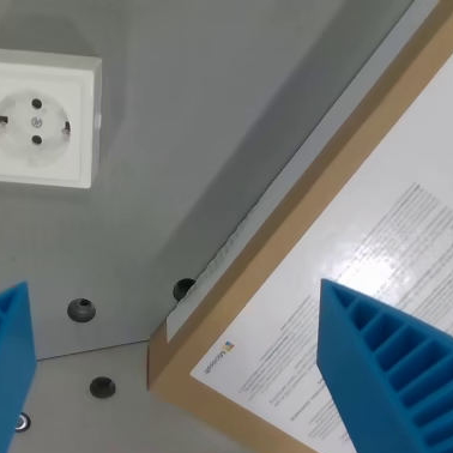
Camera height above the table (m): 0.426
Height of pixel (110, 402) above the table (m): 0.000
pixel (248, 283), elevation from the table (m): 0.060
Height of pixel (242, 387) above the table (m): 0.061
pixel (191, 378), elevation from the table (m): 0.061
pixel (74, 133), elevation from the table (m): 0.049
